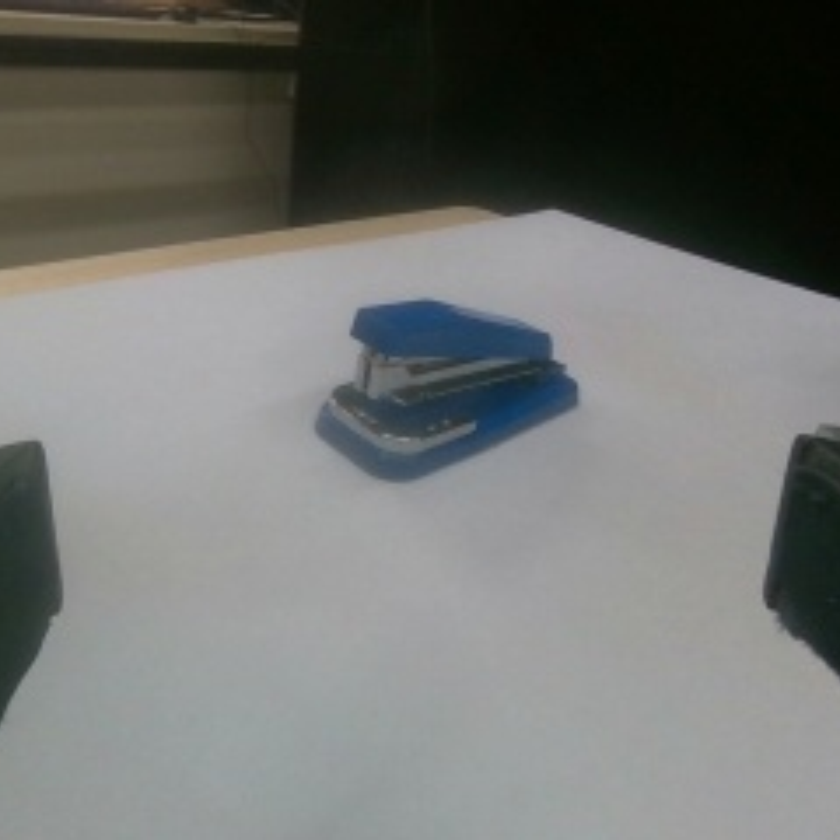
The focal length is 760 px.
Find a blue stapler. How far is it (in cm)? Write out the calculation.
Pixel: (463, 379)
Opposite edges: (320, 425), (531, 329)
Span in the image = √((531 − 320)² + (425 − 329)²) = 232 px
Actual span ≈ 10.8 cm
Distance from the camera = focal length × actual span ÷ span in the image = 760 × 10.8 ÷ 232 = 35.4 cm
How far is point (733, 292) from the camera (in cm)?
56.2
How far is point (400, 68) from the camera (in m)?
1.24
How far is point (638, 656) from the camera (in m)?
0.23
